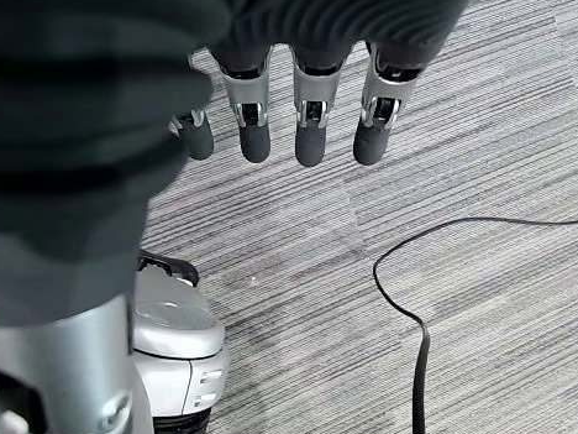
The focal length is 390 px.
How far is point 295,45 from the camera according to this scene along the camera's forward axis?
97mm

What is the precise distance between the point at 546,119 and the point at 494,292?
294 mm

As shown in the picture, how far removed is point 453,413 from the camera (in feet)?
1.981

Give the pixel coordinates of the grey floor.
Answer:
(524, 120)

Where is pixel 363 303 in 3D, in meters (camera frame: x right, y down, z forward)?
(0.115, 0.134, 0.591)

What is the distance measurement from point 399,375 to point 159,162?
61.9 cm

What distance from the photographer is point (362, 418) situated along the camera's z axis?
0.580 meters

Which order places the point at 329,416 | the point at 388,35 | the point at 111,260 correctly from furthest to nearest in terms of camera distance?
1. the point at 329,416
2. the point at 388,35
3. the point at 111,260

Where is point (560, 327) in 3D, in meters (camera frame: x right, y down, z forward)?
(0.451, 0.184, 0.643)

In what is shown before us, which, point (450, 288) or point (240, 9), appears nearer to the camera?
point (240, 9)

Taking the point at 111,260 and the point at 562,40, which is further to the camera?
the point at 562,40

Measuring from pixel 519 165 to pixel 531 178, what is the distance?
31mm

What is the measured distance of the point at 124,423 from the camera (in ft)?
0.299

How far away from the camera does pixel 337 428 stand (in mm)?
573

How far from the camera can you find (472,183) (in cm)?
63.1

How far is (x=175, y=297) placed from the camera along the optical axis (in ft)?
1.068

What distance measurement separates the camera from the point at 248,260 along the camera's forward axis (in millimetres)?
562

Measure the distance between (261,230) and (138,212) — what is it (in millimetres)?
505
